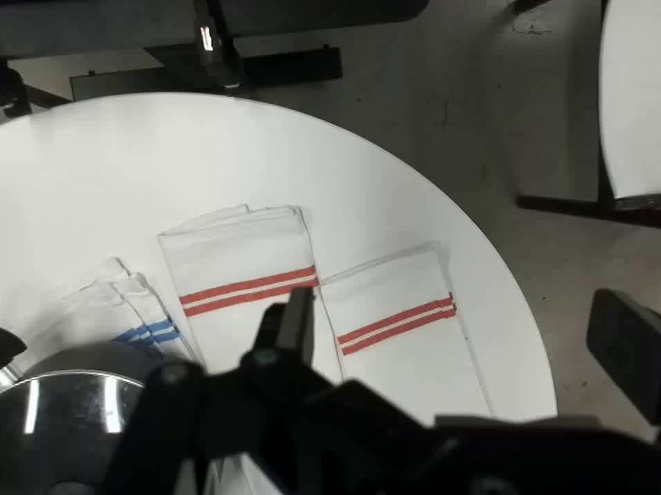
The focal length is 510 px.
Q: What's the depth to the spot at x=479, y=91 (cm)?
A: 126.0cm
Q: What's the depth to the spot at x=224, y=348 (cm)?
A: 57.9cm
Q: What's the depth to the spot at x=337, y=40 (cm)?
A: 121.7cm
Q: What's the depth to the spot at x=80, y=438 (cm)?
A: 47.1cm
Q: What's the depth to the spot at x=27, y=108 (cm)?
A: 51.2cm
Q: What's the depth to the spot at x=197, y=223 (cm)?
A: 55.5cm
